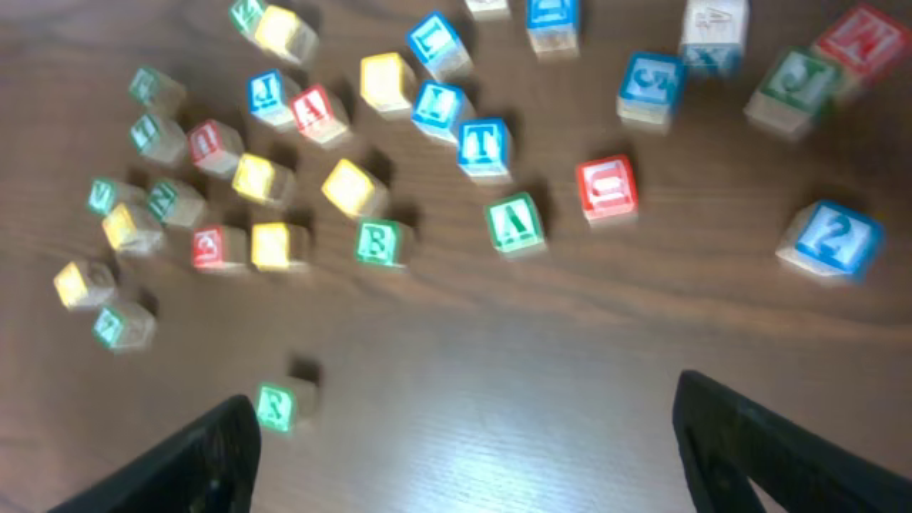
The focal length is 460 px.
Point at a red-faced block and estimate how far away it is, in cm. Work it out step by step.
Position in the image: (603, 175)
Edges: (580, 194), (634, 183)
Size in pixels = sqrt((634 - 580)^2 + (194 - 183)^2) = 55 px
True size ≈ 3.1 cm
Distance = focal length * true size / size in pixels = 460 * 3.1 / 55 = 25.9 cm
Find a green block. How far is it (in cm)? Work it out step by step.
Position in the image: (515, 223)
Edges: (505, 198), (522, 250)
Size in pixels = sqrt((522 - 505)^2 + (250 - 198)^2) = 55 px
True size ≈ 3.4 cm
Distance = focal length * true size / size in pixels = 460 * 3.4 / 55 = 28.4 cm
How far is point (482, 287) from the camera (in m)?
0.323
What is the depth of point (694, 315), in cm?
28.0
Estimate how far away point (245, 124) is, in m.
0.404
